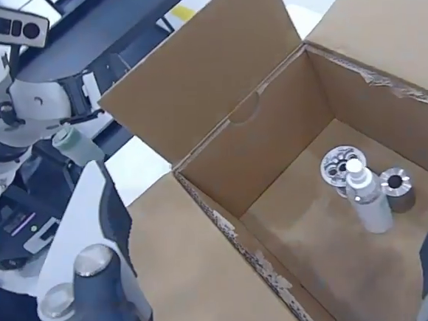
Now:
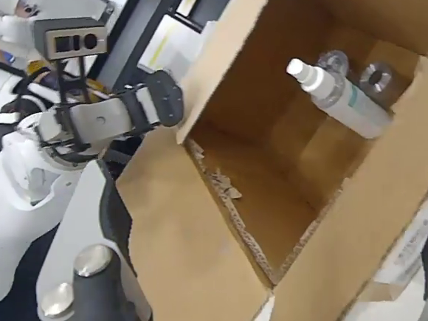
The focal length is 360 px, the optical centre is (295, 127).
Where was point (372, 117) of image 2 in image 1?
[384, 219]
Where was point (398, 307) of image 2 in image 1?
out of view
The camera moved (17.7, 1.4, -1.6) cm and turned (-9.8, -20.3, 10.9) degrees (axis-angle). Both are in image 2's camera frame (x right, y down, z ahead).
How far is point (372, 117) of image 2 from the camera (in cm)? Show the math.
In image 1: (384, 219)
Lens distortion: small
Corrected for the turn = (384, 219) rotated by (9.8, 20.3, -10.9) degrees = (547, 131)
Parallax in x = 547 - 372 = 175 px
Pixels from centre = 547 - 295 = 252 px
Depth = (focal length * move right - pixels from centre * move ahead) / parallax = (360 * 17.7 - 252 * (-1.6)) / 175 = (6372 - (-403.2)) / 175 = 6775.2 / 175 = 38.7 cm
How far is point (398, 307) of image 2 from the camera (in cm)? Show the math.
In image 1: out of view, so can't triangulate
Depth by eye ≈ 33.5 cm
